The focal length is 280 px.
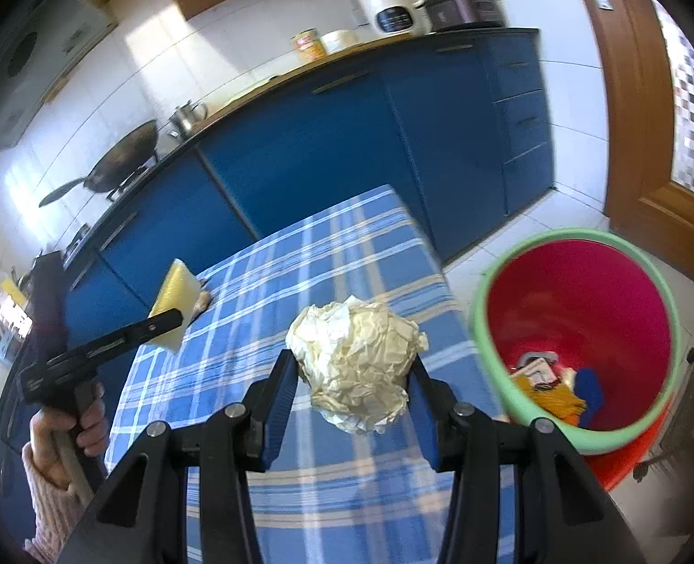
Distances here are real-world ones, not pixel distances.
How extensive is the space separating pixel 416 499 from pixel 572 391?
32.5cm

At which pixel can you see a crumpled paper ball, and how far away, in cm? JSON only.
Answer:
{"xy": [356, 364], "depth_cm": 9.1}

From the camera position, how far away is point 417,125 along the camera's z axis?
2.171ft

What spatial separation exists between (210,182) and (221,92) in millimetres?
587

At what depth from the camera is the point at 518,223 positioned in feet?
3.268

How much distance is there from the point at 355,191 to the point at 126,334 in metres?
0.647

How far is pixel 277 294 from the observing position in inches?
13.76

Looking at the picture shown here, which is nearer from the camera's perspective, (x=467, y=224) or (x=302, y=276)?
(x=302, y=276)

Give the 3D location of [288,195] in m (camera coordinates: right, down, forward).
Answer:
(-0.142, -0.213, 0.650)

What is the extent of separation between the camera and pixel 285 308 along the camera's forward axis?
1.068 feet

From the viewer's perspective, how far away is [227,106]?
19.32 inches

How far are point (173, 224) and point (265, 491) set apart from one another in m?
0.619

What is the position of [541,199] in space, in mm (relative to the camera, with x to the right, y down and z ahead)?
(900, -385, 1020)

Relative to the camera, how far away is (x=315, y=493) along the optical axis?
0.526ft

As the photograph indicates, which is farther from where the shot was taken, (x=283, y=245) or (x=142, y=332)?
(x=283, y=245)

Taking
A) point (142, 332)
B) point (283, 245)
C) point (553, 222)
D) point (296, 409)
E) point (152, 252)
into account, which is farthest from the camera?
point (553, 222)

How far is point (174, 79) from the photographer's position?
2.298 ft

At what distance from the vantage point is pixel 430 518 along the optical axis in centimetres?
12.1
